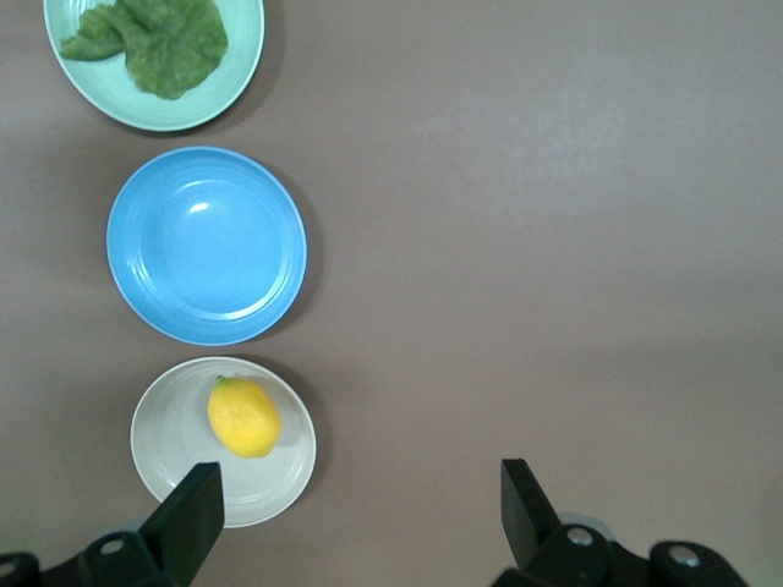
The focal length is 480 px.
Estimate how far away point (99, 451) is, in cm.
53.2
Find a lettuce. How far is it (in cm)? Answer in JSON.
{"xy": [153, 37], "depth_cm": 43.9}
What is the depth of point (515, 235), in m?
0.493
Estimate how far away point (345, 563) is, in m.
0.559
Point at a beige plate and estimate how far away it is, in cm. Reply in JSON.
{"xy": [171, 445], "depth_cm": 52.2}
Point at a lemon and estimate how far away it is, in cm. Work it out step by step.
Location: (245, 417)
Opposite edges: (244, 379), (244, 457)
Size in the image = 457 - 379 = 78 px
Actual size ≈ 7.7 cm
Depth = focal length × actual size / size in the image = 480 × 7.7 / 78 = 47.4 cm
